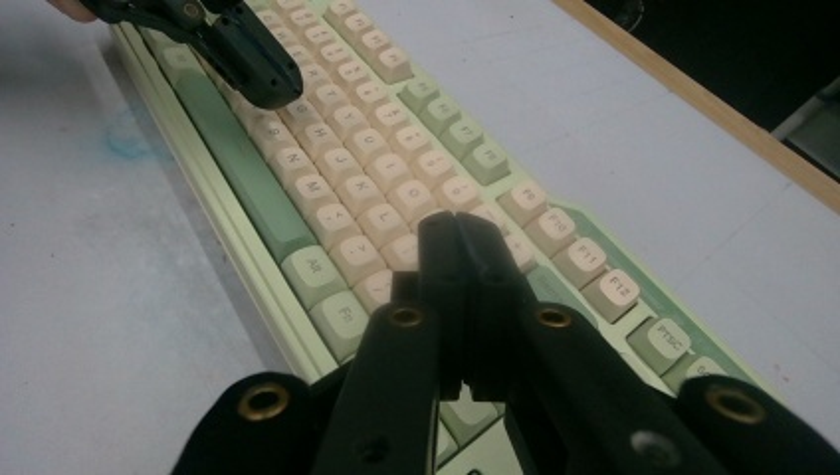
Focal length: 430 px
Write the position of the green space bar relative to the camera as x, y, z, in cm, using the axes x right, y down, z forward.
(-5.4, -0.2, 17.2)
